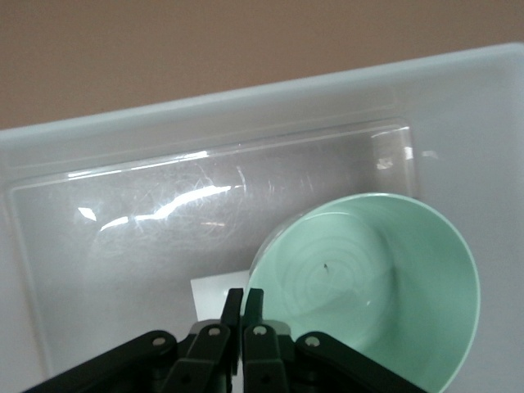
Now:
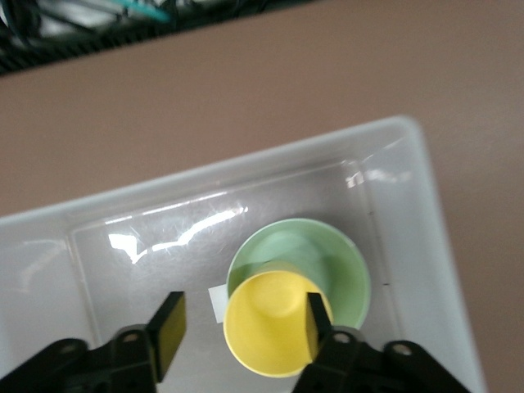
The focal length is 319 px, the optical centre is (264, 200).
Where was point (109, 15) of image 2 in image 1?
out of view
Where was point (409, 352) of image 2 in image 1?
on the gripper
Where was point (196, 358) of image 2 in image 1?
hidden
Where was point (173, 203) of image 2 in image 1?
[151, 162]
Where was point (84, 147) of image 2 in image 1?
[32, 74]
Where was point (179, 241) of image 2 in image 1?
[156, 214]
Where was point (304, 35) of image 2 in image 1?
out of view
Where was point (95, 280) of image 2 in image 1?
[40, 257]
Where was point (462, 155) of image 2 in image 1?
out of view
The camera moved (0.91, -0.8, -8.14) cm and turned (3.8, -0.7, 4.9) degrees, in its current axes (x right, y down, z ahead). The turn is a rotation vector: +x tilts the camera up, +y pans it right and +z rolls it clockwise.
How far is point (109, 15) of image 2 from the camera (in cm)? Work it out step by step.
Match in image 1: out of view, so can't triangulate
Estimated depth ≈ 32.2 cm
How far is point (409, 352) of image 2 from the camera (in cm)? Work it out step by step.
Match in image 1: it moves with the camera, so can't triangulate
Estimated depth ≈ 10.2 cm
